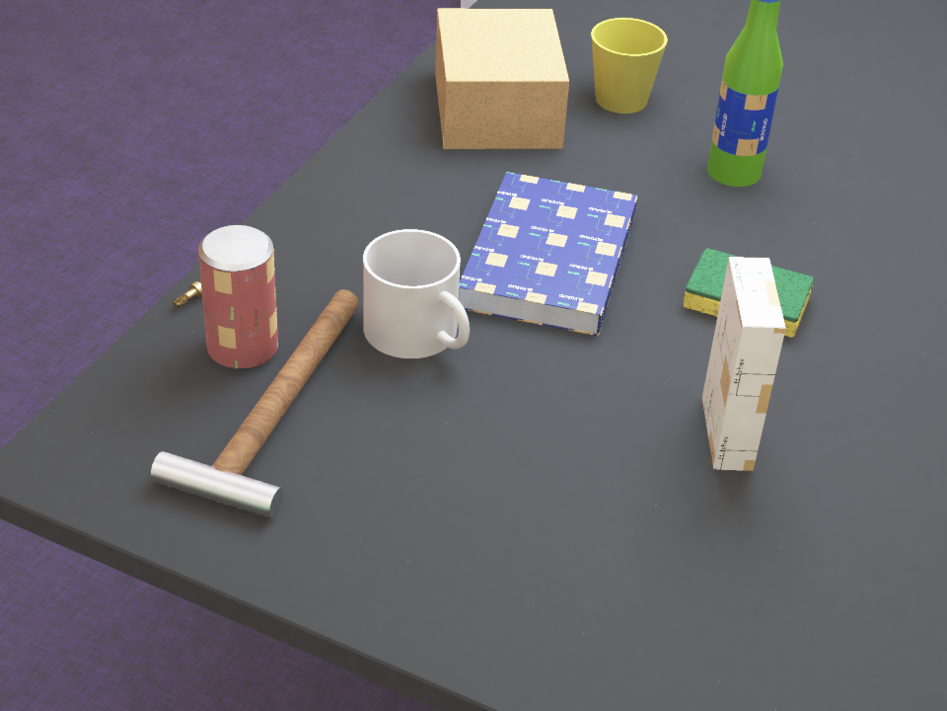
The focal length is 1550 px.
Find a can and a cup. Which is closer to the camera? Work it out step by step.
Can: at (239, 296), depth ~ 136.7 cm
Cup: at (625, 62), depth ~ 173.8 cm
Comparison: 136.7 < 173.8
Closer: can
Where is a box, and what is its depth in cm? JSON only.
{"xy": [500, 79], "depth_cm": 167.0}
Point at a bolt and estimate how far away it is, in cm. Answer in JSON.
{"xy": [188, 294], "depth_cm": 149.0}
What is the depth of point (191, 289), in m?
1.50
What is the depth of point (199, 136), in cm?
293.4
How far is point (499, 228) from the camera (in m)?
1.57
